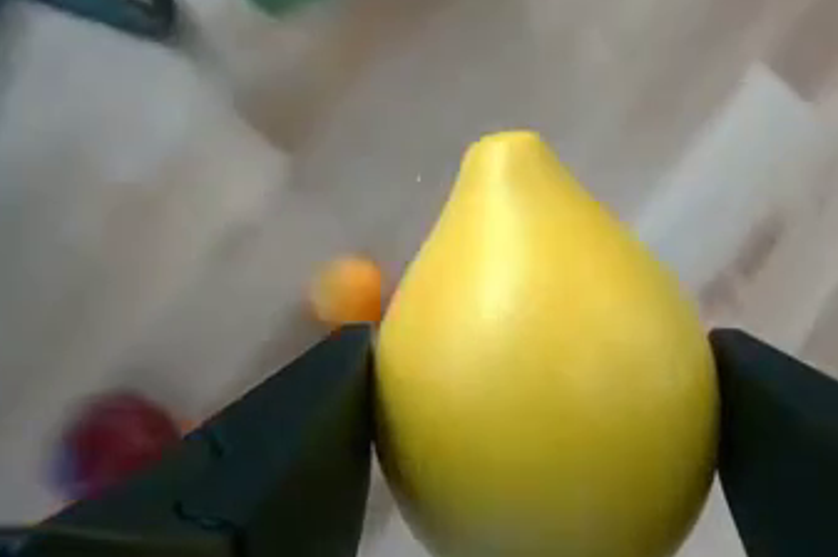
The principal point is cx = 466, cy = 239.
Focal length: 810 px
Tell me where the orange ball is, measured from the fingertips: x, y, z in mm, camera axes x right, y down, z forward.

[-57, -1, 212]

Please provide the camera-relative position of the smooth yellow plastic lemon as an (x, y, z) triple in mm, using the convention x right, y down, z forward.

[8, 13, 84]

